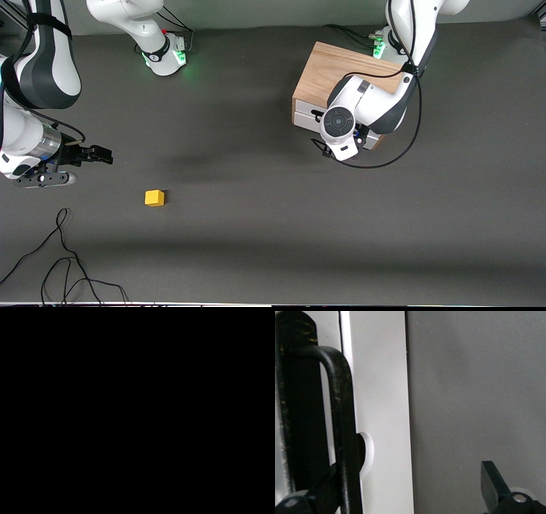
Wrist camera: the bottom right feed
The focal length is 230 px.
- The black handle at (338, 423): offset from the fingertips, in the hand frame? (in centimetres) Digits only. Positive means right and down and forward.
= [-4, -5, -3]
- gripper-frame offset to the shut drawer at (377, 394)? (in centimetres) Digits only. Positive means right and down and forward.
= [-4, -5, 5]
